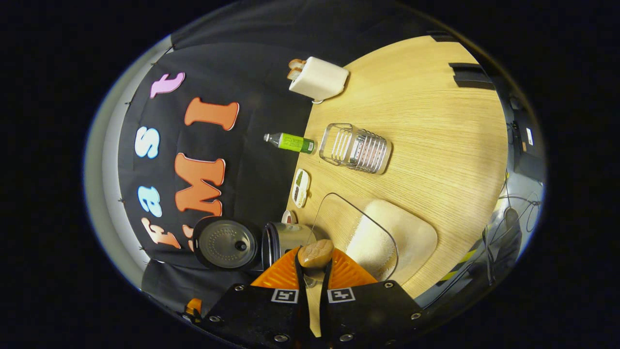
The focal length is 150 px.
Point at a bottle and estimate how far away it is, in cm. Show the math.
Position in the image: (285, 141)
Opposite edges: (263, 137), (314, 146)
Span in pixels = √((314 − 263)² + (146 − 137)²) = 52 px
True span ≈ 19.3 cm
Depth = focal length × true span / span in pixels = 150 × 19.3 / 52 = 55.7 cm
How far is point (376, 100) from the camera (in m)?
0.298
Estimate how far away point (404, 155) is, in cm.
22.8
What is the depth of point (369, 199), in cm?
28.2
